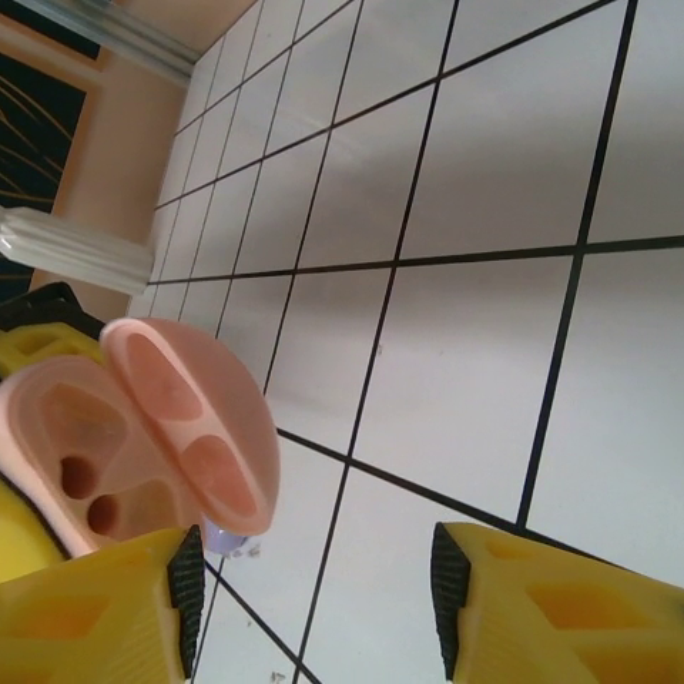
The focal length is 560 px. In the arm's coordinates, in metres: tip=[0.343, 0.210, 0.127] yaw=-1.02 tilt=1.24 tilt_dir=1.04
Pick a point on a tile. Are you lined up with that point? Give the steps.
Tile: at (519, 117)
Spot straight below the gripper: (662, 595)
Error right in the picture ≈ 0.004 m
Error up in the picture ≈ 0.185 m
Picture right, in the arm's axes = (cos(yaw), sin(yaw)) = (cos(-1.02), sin(-1.02)) = (0.523, -0.852)
Picture up, in the arm's axes = (-sin(yaw), cos(yaw)) = (0.852, 0.523)
Move = error right × picture right + error up × picture up = 0.004 × (0.523, -0.852) + 0.185 × (0.852, 0.523) = (0.160, 0.093) m
Goal = tip + move = (0.343, 0.210) + (0.160, 0.093) = (0.503, 0.303) m
Distance to move = √(0.160² + 0.093²) = 0.185 m
Lined up (within 0.02 m)? 0.185 ≥ 0.02, so no
